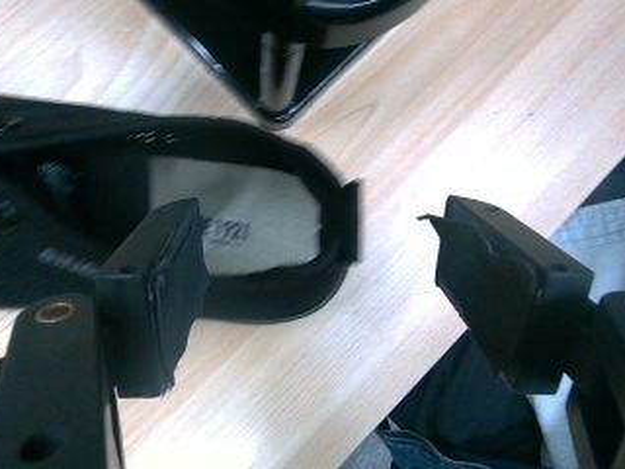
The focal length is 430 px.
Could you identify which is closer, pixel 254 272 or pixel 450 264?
pixel 450 264

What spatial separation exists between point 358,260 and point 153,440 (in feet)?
0.465

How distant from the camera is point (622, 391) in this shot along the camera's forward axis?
61 millimetres

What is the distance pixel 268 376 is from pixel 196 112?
0.147 m

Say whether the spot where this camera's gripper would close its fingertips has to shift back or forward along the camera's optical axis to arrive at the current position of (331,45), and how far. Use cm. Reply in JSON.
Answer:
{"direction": "forward", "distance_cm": 3.6}

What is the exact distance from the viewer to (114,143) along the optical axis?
19.6cm

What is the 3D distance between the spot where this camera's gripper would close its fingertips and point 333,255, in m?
0.106

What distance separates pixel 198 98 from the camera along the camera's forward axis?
0.228 meters

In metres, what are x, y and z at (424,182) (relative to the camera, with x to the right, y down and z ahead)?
(0.062, -0.029, 0.241)

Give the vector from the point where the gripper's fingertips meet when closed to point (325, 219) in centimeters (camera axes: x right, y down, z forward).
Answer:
(0.2, -1.0, 11.0)

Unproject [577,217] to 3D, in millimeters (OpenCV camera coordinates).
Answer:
(196, -12, 323)

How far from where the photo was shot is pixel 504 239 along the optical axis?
8.6 centimetres

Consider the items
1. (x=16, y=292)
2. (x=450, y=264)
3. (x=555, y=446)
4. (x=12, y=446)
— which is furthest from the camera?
(x=555, y=446)

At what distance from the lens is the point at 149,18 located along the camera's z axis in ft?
0.746

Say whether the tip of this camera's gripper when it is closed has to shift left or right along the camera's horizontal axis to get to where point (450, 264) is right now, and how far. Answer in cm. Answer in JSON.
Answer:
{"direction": "right", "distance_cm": 3.0}

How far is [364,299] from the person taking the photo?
232 mm

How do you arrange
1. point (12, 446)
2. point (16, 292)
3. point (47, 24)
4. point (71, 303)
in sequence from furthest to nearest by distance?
point (47, 24), point (16, 292), point (71, 303), point (12, 446)

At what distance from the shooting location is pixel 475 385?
1.025ft

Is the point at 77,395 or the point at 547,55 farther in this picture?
the point at 547,55

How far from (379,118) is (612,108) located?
0.463 feet

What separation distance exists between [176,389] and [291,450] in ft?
0.224

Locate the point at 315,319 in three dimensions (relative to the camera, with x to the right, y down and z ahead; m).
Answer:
(0.001, 0.045, 0.228)

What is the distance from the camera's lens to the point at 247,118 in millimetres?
230

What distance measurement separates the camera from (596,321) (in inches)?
2.86

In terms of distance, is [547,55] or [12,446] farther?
[547,55]

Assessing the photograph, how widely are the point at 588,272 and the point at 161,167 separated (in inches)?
7.27

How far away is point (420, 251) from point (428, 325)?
0.041m
